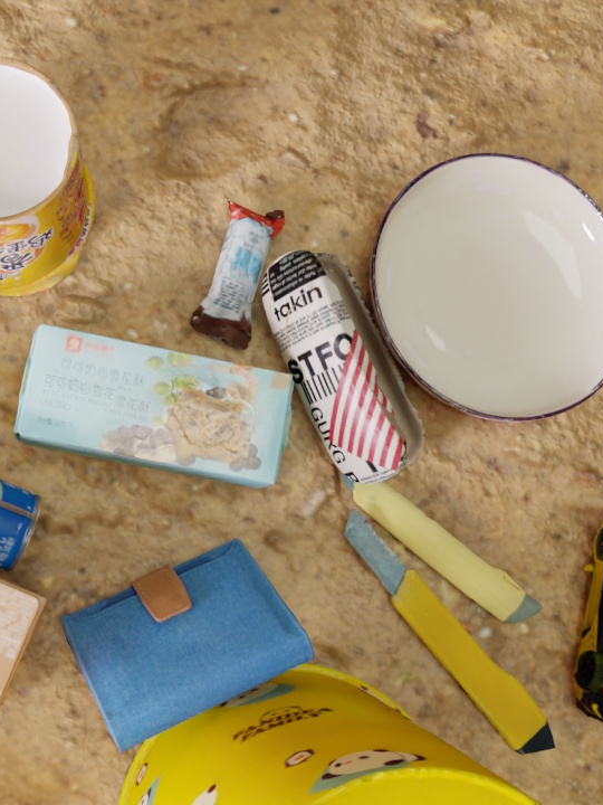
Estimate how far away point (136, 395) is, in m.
0.651
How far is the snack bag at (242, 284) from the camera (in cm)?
71.2
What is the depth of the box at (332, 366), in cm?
69.4
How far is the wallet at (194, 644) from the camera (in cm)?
63.8
